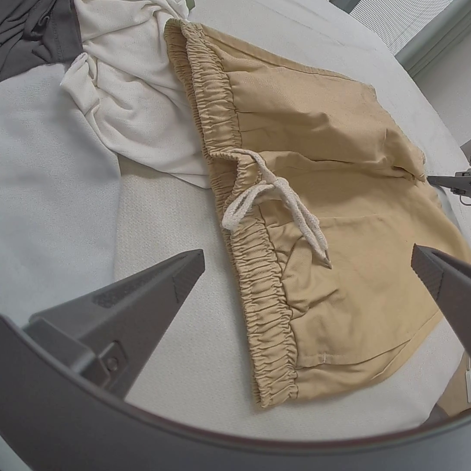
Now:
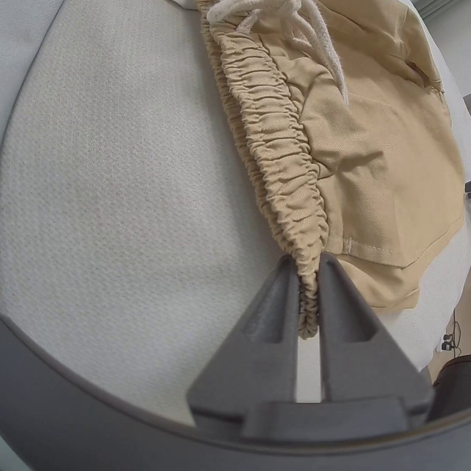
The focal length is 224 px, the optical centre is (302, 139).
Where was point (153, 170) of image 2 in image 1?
[205, 318]
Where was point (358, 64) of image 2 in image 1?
[347, 185]
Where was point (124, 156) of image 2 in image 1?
[188, 312]
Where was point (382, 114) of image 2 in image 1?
[366, 228]
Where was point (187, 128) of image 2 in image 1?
[222, 288]
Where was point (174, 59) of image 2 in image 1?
[205, 238]
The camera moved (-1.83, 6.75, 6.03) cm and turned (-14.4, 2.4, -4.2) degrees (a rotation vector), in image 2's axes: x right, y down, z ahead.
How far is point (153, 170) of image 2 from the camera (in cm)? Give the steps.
Match in image 1: (205, 318)
Lens distortion: too large to triangulate
Depth ≈ 7.5 cm
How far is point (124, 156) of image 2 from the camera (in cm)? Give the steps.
Match in image 1: (188, 312)
Lens distortion: too large to triangulate
Depth ≈ 6.9 cm
